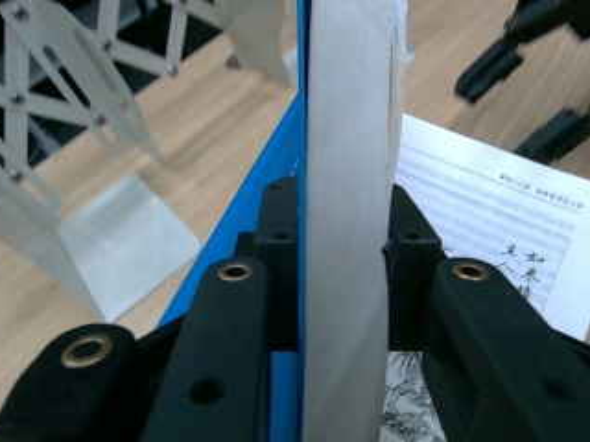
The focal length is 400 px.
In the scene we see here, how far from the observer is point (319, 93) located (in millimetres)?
69

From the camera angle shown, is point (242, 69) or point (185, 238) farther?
point (242, 69)

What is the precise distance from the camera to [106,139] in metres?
0.358

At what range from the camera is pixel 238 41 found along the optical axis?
1.274 feet

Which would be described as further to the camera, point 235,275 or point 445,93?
point 445,93

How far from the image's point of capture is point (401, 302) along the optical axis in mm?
86

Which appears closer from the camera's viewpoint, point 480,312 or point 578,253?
point 480,312

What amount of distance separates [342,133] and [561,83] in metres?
0.319

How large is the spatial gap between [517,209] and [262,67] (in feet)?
0.969

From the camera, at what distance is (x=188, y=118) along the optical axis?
16.29 inches

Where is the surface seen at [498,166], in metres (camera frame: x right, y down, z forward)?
(0.102, -0.027, 0.196)

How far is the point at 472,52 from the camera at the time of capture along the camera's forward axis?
0.358 m

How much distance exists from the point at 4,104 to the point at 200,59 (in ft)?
0.814

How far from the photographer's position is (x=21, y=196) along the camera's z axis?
0.319 metres

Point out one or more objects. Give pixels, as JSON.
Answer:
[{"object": "upright page block", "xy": [347, 185]}]

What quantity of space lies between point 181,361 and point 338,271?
33mm

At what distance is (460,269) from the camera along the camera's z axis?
75 millimetres

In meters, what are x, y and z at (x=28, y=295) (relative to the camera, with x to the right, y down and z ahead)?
(-0.206, 0.058, 0.313)
